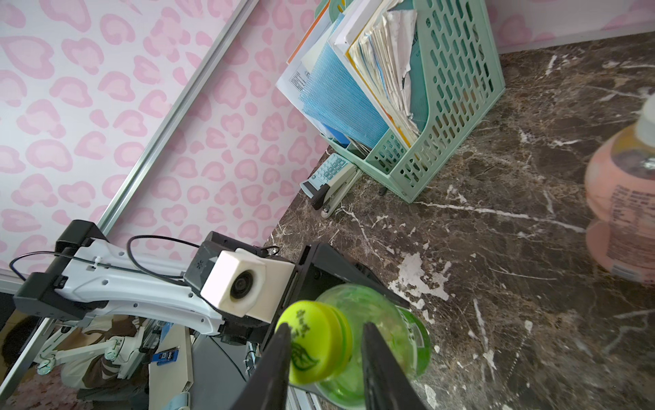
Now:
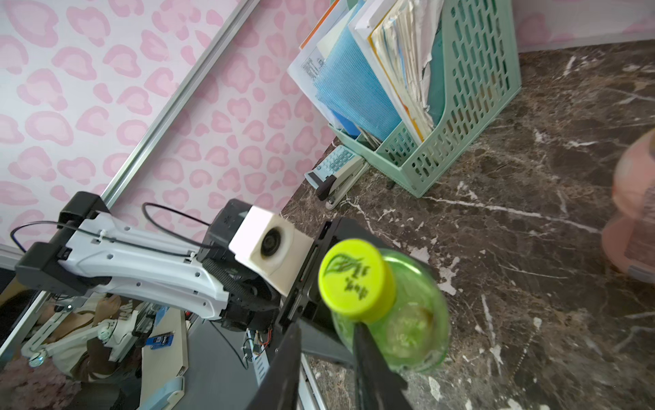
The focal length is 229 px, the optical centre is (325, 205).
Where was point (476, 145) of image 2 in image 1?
[463, 148]
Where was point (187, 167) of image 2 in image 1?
[184, 184]
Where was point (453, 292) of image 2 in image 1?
[446, 297]
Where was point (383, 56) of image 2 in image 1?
[362, 69]
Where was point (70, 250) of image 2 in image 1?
[66, 278]
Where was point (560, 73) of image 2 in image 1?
[542, 72]
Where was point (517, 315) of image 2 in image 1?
[509, 319]
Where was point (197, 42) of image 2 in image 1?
[187, 63]
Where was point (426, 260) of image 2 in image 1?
[419, 266]
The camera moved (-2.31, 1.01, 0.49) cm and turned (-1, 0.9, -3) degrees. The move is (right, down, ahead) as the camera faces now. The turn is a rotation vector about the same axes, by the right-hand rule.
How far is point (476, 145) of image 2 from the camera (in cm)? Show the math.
Same point in image 1: (463, 148)
Lens distortion: small
Corrected for the turn = (463, 148) rotated by (1, -0.9, 3) degrees = (462, 151)
Parallax in x = 462 − 476 = -14 px
Pixels from centre = 462 − 325 = 137 px
Depth = (focal length × move right − pixels from centre × move ahead) / parallax = (229 × (-2.31) − 137 × 0.49) / (-14) = (-528.99 − 67.13) / (-14) = -596.12 / (-14) = 42.6 cm
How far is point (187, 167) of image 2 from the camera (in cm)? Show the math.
Same point in image 1: (184, 184)
Lens distortion: small
Corrected for the turn = (184, 184) rotated by (1, -0.9, 3) degrees = (180, 172)
Parallax in x = 180 − 187 = -7 px, too small to triangulate
Estimated depth ≈ 65.2 cm
